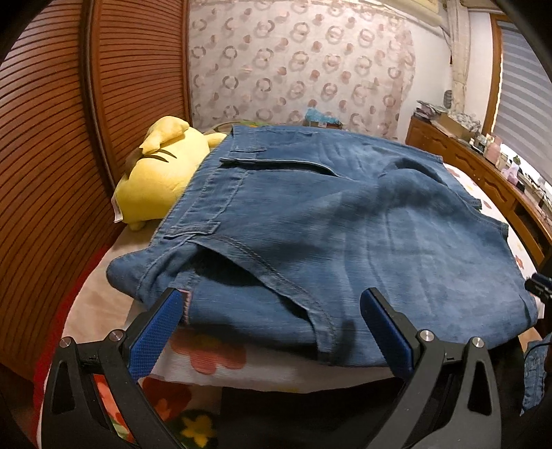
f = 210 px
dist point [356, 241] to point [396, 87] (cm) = 225.2
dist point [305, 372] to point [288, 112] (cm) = 210.9
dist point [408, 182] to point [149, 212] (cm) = 50.0
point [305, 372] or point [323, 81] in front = point [305, 372]
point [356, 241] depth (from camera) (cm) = 16.9
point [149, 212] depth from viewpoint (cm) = 44.4
